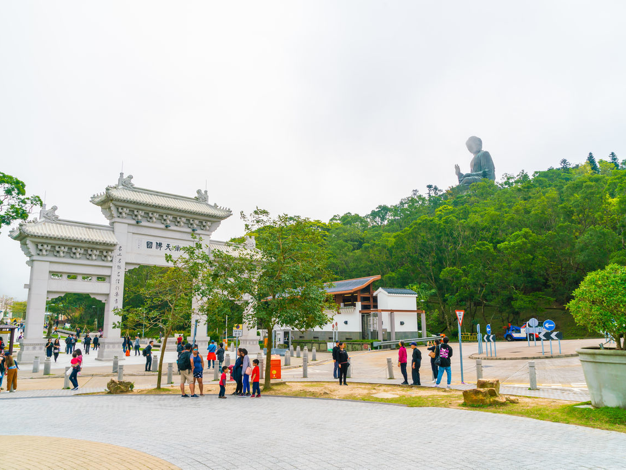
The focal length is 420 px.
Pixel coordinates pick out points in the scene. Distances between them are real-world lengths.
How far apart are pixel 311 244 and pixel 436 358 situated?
6.21m

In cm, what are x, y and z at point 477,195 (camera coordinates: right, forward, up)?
(2962, 7614, 718)

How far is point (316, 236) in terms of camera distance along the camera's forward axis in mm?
16848

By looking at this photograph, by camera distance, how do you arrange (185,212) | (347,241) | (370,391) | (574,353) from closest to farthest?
(370,391) < (574,353) < (185,212) < (347,241)

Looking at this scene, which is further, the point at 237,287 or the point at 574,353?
the point at 574,353

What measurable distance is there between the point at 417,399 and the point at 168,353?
27.0 metres

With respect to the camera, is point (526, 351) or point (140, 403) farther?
point (526, 351)

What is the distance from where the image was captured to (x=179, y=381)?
1932 centimetres

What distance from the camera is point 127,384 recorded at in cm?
1494

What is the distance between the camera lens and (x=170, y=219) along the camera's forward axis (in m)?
31.3

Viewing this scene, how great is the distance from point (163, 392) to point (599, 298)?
13328 millimetres

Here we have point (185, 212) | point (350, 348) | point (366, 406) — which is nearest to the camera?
point (366, 406)

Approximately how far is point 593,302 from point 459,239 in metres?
47.6

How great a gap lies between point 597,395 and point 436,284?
4779 centimetres

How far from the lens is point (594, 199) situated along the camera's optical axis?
152 ft

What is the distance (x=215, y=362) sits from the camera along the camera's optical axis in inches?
848

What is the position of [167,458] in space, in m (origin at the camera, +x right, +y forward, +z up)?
(-2.25, 6.45, -3.45)

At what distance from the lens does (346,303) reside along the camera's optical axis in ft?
138

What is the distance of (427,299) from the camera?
54977mm

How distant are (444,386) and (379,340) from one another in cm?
2395

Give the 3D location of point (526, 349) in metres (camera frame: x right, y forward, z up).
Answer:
(14.10, 27.90, -7.57)

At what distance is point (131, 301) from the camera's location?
59.3 meters
